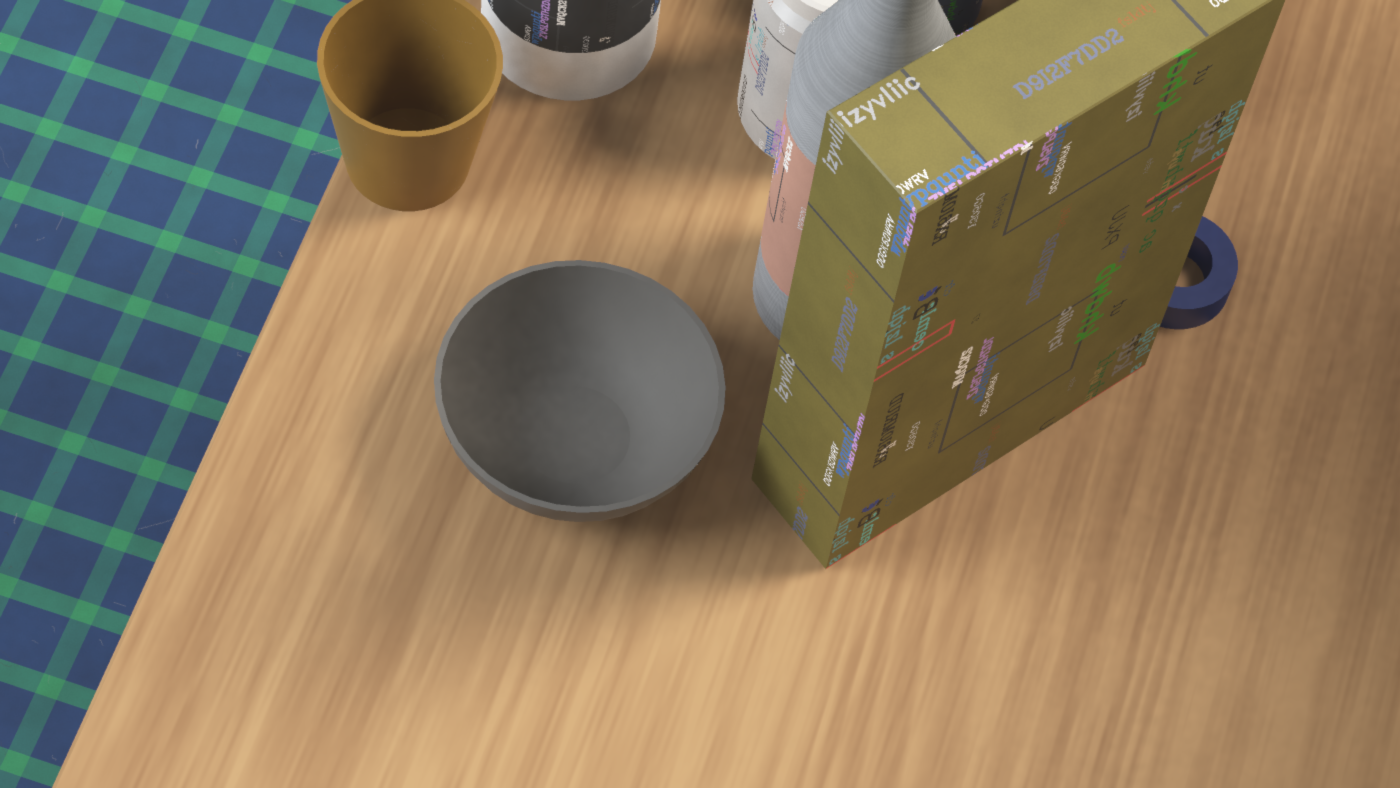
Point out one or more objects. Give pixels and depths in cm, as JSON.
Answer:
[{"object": "box", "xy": [993, 247], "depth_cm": 143.5}, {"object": "cup", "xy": [409, 90], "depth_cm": 170.8}]

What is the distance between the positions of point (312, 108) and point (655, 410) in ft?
3.03

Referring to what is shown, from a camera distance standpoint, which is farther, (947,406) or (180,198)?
(180,198)

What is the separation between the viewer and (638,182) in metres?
1.71

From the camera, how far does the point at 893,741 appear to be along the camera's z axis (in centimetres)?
157.5

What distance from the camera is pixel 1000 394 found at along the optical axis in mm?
1582

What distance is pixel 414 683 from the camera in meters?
1.57

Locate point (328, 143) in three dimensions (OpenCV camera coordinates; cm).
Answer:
(-26.3, -17.7, 248.8)

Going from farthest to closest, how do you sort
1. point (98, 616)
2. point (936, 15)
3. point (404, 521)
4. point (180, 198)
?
1. point (180, 198)
2. point (98, 616)
3. point (404, 521)
4. point (936, 15)

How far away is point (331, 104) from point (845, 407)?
0.30 metres

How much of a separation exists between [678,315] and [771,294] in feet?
0.18

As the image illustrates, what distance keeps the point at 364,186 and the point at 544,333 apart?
119 millimetres

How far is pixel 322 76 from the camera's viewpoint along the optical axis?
1.63 metres

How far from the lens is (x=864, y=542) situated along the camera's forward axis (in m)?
1.62

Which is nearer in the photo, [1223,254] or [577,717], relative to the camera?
[577,717]

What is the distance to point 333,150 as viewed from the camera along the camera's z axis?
8.155 ft

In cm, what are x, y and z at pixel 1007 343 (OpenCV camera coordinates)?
(13.4, -2.2, 153.6)

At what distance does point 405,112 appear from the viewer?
171.7cm
